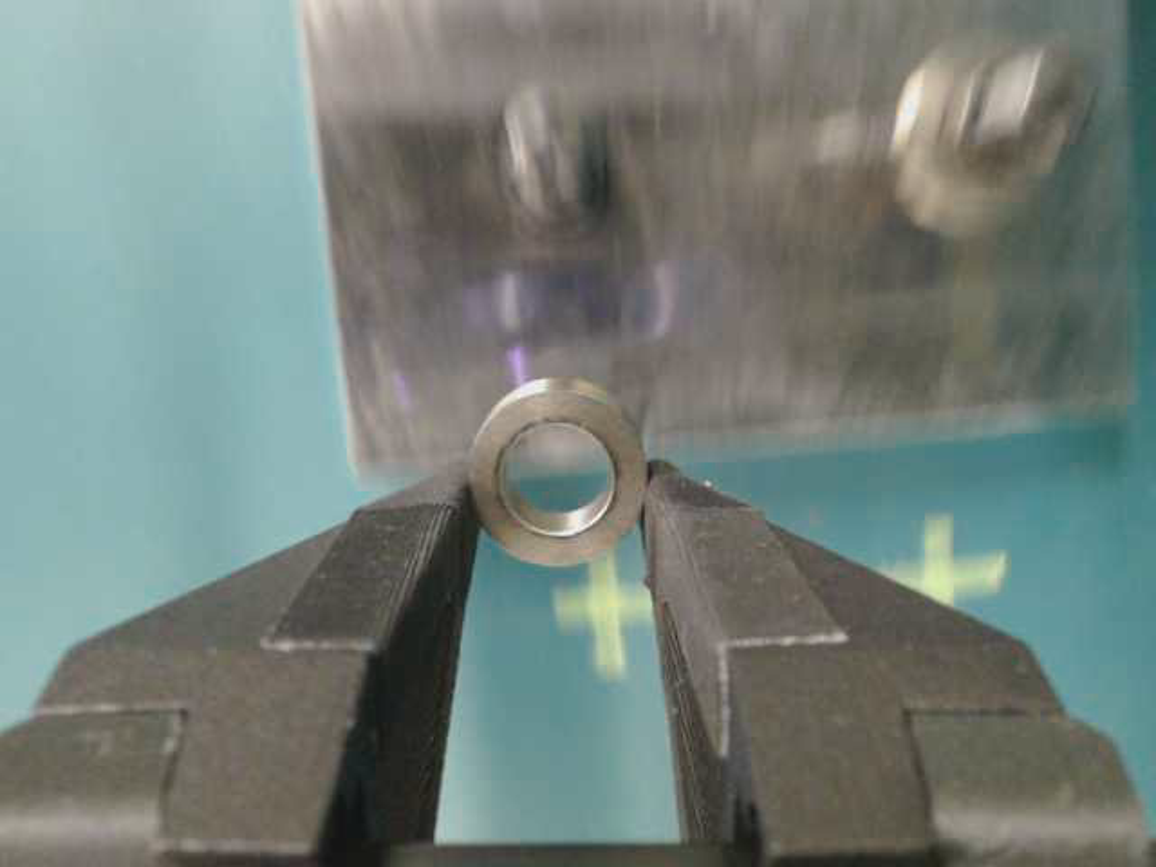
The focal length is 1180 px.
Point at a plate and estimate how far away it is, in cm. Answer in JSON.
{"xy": [723, 237], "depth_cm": 22.3}
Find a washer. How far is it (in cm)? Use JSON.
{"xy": [557, 470], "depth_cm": 23.3}
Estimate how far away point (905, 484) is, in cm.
25.4
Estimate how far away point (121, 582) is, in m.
0.257
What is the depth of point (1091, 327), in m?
0.224
